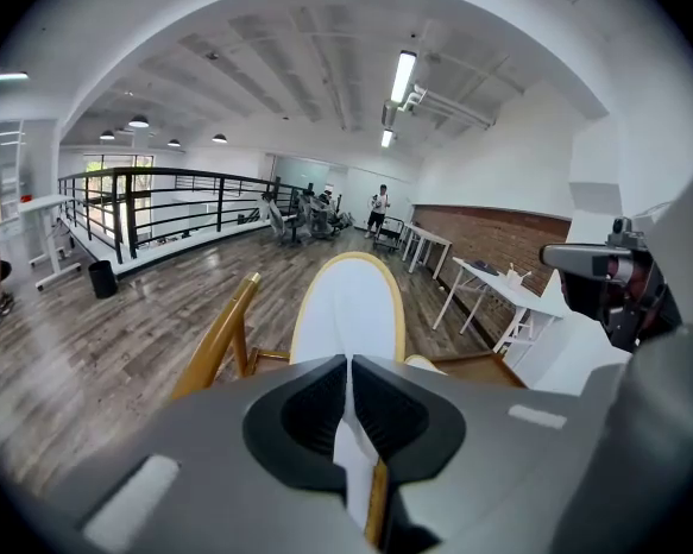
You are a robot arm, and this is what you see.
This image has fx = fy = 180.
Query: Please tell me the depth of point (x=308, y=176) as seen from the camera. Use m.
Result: about 5.31 meters
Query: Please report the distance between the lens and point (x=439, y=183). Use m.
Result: about 3.55 meters
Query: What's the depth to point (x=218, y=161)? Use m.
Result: about 4.32 meters
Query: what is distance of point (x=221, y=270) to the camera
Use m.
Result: about 1.70 meters
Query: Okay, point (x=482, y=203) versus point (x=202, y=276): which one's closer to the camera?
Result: point (x=202, y=276)
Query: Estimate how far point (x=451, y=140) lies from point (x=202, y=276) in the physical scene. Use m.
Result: about 5.20 meters
